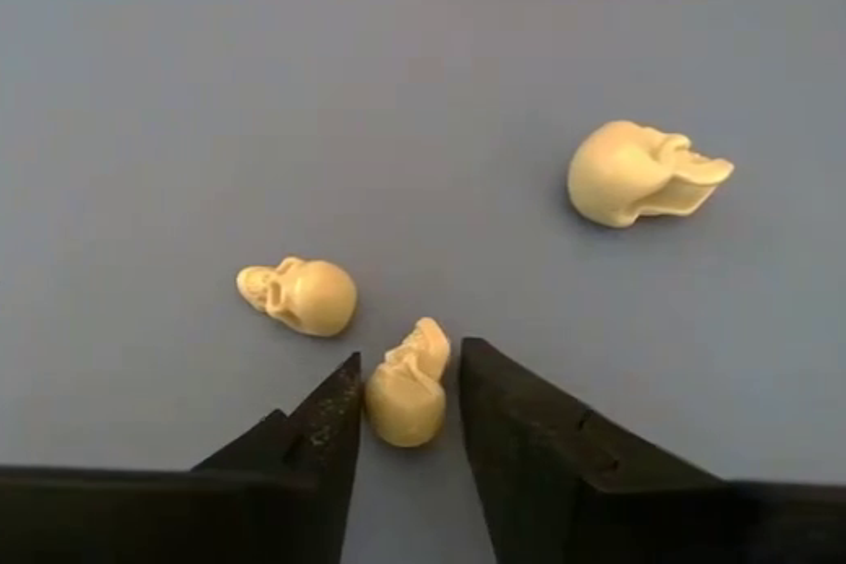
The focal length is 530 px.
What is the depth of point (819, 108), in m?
0.129
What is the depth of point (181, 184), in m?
0.125
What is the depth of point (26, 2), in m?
0.146
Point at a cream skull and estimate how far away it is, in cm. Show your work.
Pixel: (638, 174)
Endpoints: (571, 162), (708, 196)
Apparent size = √((708 - 571)² + (196 - 162)²) = 141 px
Actual size ≈ 3.0 cm
Depth = focal length × actual size / apparent size = 530 × 3.0 / 141 = 11.3 cm
